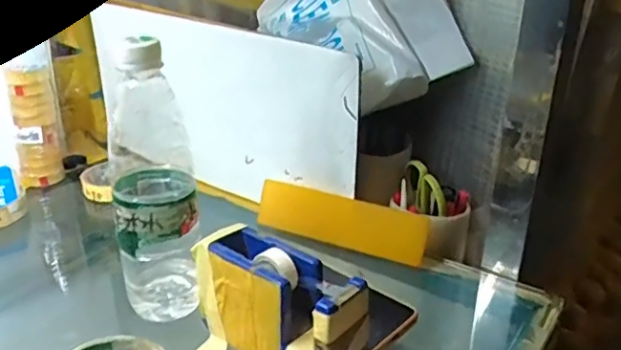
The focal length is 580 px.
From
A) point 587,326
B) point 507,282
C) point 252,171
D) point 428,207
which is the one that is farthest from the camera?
point 587,326

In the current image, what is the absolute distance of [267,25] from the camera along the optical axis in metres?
0.699

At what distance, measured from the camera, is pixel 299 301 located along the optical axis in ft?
1.379

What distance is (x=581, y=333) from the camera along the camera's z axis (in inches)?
38.30

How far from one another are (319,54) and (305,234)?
19.0 cm

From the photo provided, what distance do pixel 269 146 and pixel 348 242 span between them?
146mm

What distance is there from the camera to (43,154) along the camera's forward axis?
73.5 centimetres

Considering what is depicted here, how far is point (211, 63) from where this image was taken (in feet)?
2.157

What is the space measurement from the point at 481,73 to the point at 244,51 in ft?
0.818

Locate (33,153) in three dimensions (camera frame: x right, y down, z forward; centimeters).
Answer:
(-34.5, -2.7, 72.8)

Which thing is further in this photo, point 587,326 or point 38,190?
point 587,326

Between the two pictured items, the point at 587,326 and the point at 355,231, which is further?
the point at 587,326

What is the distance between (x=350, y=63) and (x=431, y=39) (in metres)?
0.104

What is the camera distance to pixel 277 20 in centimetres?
69.6

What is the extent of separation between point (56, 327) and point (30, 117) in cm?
27.4

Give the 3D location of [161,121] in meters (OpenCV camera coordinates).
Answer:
(-0.116, -0.041, 0.456)

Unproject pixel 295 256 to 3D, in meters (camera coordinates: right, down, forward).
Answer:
(-0.011, 0.060, 0.429)

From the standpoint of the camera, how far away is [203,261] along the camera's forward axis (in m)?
0.448

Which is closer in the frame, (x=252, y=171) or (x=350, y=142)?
(x=350, y=142)

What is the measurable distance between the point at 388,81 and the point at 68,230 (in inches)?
20.08

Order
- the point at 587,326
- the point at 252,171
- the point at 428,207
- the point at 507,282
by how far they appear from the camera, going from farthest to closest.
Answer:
1. the point at 587,326
2. the point at 252,171
3. the point at 428,207
4. the point at 507,282

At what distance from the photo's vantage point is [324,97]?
57.9cm

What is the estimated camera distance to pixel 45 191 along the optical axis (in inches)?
29.79
